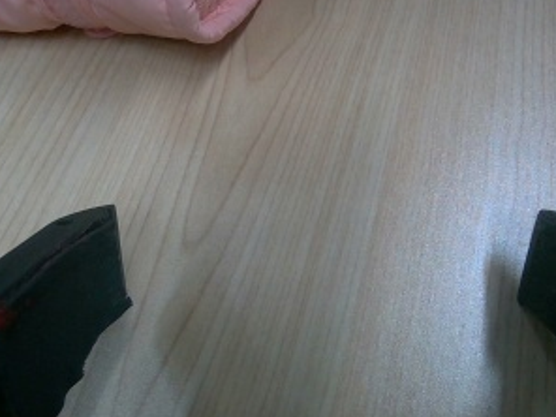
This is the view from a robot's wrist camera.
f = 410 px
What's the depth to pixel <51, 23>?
0.151 metres
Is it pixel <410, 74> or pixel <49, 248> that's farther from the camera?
Pixel <410, 74>
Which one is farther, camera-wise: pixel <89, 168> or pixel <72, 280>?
Pixel <89, 168>
